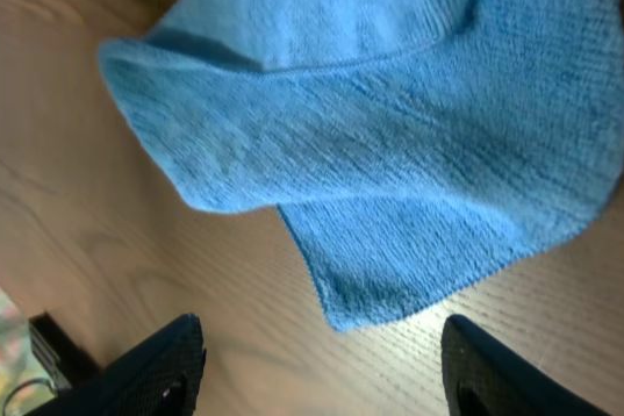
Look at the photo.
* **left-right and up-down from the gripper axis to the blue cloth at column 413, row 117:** right 0.037 meters, up 0.040 meters
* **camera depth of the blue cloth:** 0.150 meters
